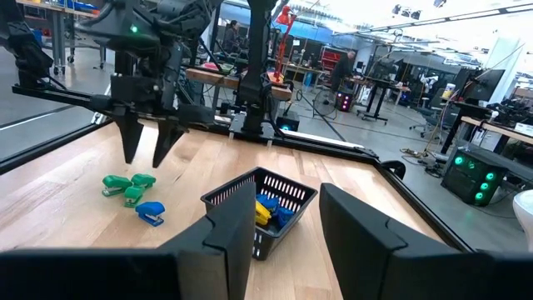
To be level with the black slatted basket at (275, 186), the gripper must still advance 30.9 centimetres.
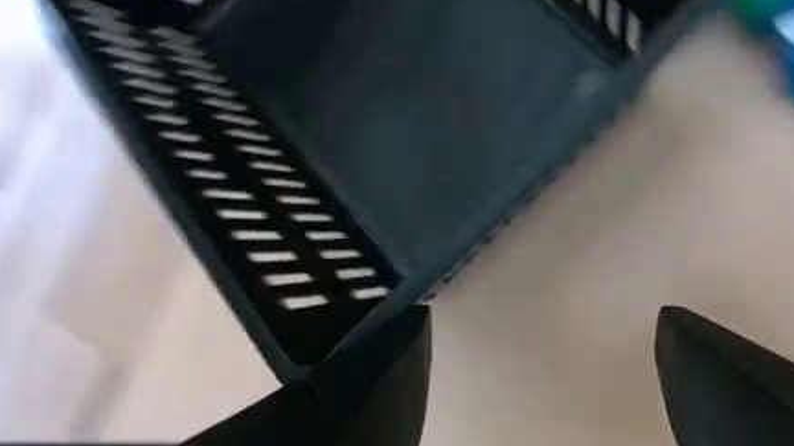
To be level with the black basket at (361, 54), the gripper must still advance 9.3 centimetres.
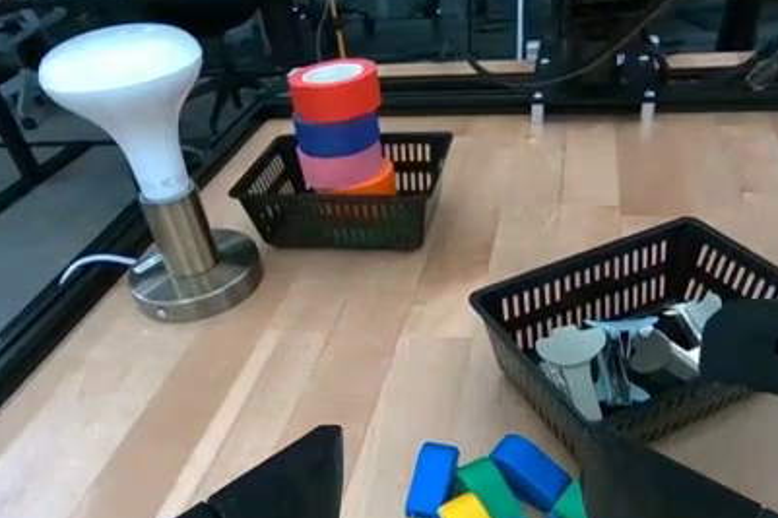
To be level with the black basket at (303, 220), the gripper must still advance 39.1 centimetres.
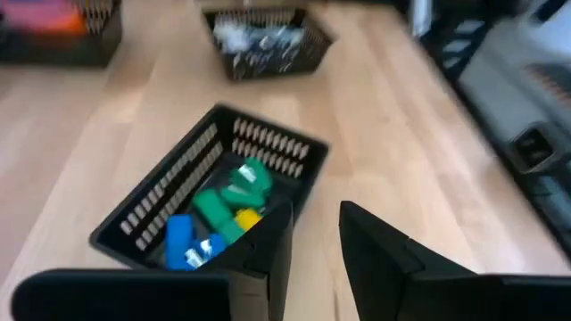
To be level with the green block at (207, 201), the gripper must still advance 11.9 centimetres.
